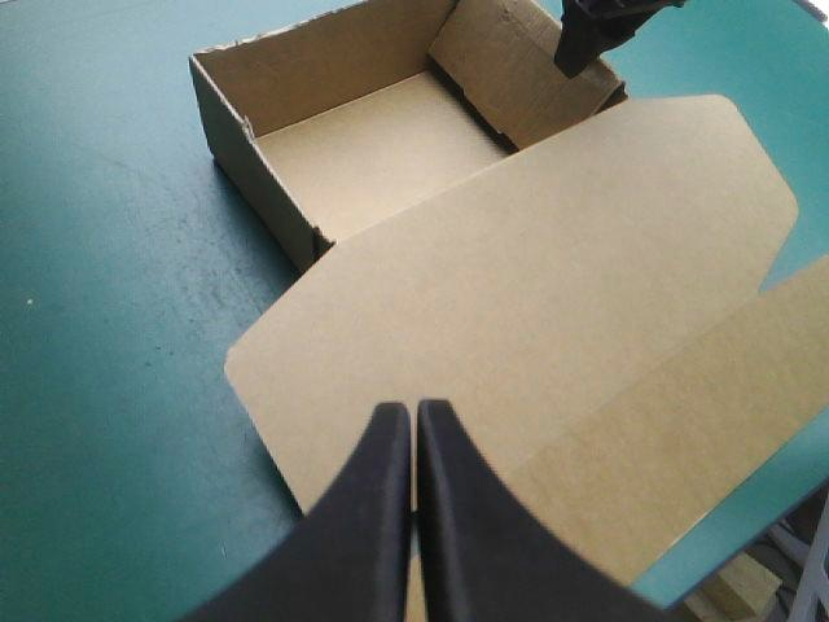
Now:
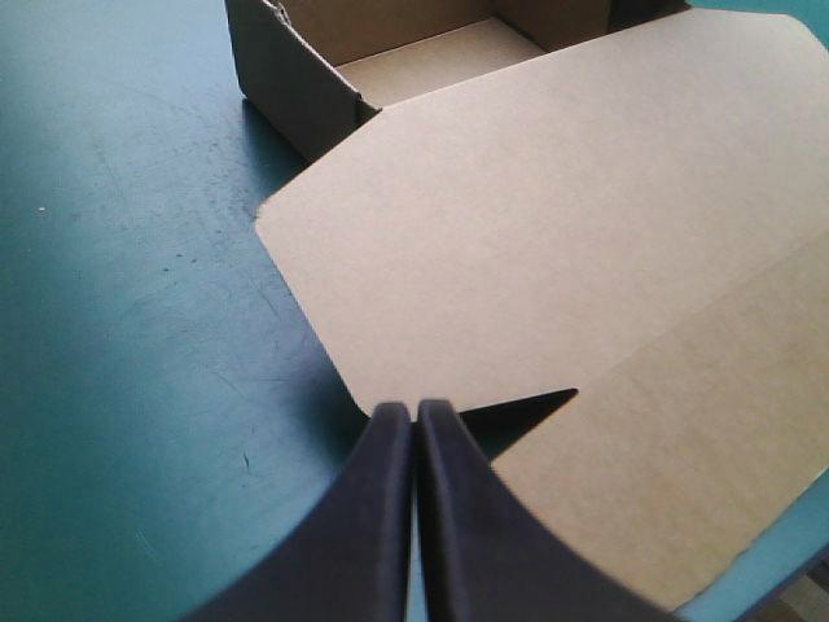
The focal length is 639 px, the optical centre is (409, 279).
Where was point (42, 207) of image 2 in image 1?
[29, 300]
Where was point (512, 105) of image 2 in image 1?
[450, 222]
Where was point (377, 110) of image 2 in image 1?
[331, 243]
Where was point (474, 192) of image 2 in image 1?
[413, 317]
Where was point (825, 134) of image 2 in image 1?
[730, 224]
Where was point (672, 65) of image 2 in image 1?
[598, 164]
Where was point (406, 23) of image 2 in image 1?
[362, 78]
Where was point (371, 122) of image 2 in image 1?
[325, 256]
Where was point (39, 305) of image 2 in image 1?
[38, 406]
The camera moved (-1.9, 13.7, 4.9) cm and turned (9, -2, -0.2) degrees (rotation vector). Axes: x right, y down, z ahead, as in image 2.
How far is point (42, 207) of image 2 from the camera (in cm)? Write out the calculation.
Match in image 1: (29, 300)
Lens distortion: small
Without the rotation = (29, 300) rotated by (-9, 2, 0.2) degrees = (52, 399)
Shift in y = 399 - 207 = 192 px
Pixels from centre = 399 - 279 = 120 px
Depth = (focal length × move down - pixels from centre × move ahead) / shift = (639 × 13.7 - 120 × 4.9) / 192 = (8754.3 - 588) / 192 = 8166.3 / 192 = 42.5 cm
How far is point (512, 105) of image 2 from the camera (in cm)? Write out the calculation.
Match in image 1: (450, 222)
Lens distortion: small
Without the rotation = (450, 222) rotated by (-9, 2, 0.2) degrees = (472, 323)
Shift in y = 323 - 105 = 218 px
Pixels from centre = 323 - 279 = 44 px
Depth = (focal length × move down - pixels from centre × move ahead) / shift = (639 × 13.7 - 44 × 4.9) / 218 = (8754.3 - 215.6) / 218 = 8538.7 / 218 = 39.2 cm
